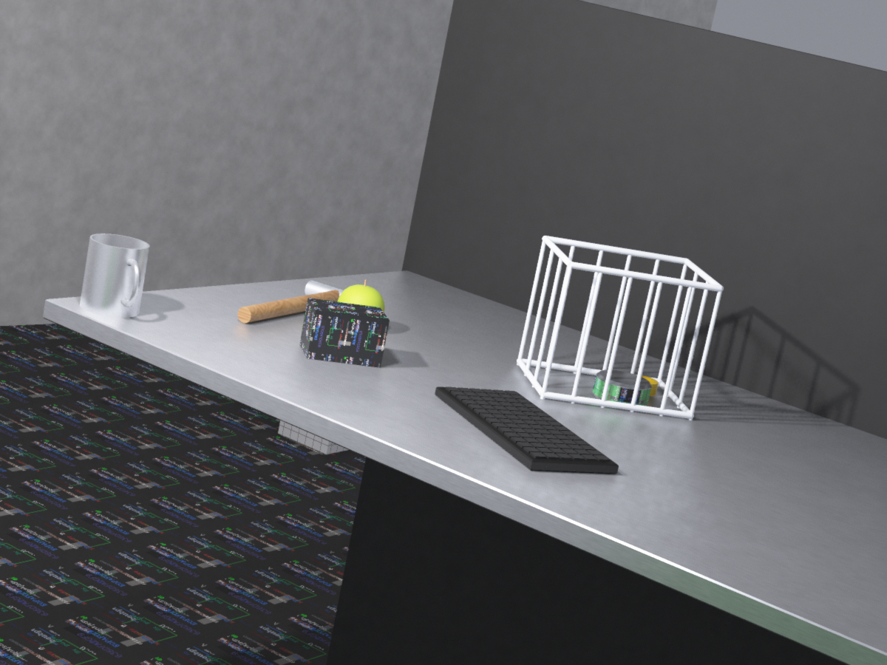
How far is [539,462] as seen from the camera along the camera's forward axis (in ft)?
7.782

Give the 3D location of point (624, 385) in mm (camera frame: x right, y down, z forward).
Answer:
(269, 78, 2760)

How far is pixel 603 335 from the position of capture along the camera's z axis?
3.181m

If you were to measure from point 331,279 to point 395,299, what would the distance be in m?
0.130

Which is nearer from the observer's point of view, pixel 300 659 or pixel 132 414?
pixel 300 659

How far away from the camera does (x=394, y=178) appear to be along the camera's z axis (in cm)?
657.4

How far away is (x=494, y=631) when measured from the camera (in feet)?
11.042

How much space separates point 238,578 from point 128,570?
23.7 centimetres

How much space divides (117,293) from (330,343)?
317 millimetres

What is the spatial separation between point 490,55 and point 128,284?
0.893m

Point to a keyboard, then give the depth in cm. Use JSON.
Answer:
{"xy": [525, 431], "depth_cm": 248.3}

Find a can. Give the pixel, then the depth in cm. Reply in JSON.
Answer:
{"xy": [622, 387], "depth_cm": 275.9}

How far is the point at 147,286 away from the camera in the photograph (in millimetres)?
5923

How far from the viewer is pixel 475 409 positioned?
2.536m

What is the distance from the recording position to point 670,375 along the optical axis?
9.008 feet

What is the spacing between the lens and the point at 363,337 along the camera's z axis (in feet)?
8.857

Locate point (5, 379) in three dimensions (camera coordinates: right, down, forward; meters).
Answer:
(-1.192, 0.128, 5.068)

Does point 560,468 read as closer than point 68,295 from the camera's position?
Yes

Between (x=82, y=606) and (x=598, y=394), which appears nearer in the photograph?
(x=598, y=394)
